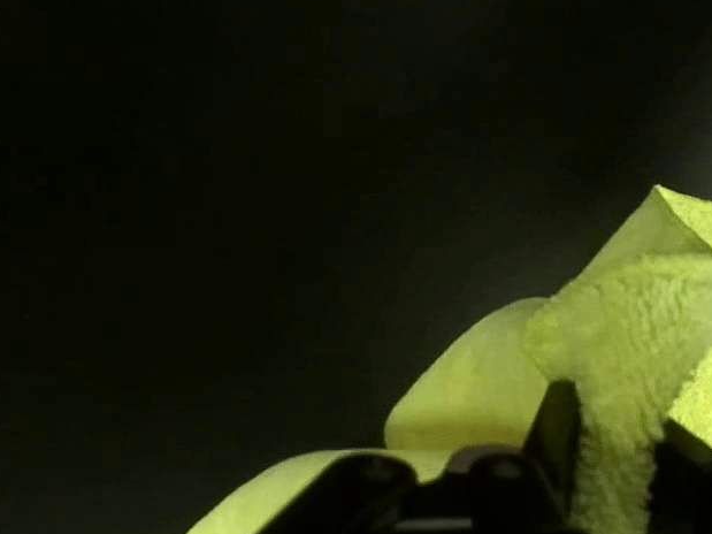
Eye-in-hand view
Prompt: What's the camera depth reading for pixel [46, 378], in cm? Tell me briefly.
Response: Pixel [46, 378] lies at roughly 39.5 cm from the camera.

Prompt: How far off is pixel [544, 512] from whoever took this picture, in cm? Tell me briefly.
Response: The image puts pixel [544, 512] at a depth of 10.8 cm.

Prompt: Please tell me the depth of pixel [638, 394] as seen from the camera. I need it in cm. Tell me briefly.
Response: Pixel [638, 394] appears at a camera distance of 14.4 cm.

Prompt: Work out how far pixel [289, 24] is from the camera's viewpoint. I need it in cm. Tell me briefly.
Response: Pixel [289, 24] lies at roughly 42.5 cm from the camera.

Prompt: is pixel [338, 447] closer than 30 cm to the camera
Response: no

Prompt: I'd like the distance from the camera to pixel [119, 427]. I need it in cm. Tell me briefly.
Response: Pixel [119, 427] has a depth from the camera of 37.9 cm.

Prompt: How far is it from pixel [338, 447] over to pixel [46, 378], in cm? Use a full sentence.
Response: Taking depth into account, pixel [338, 447] and pixel [46, 378] are 14.0 cm apart.

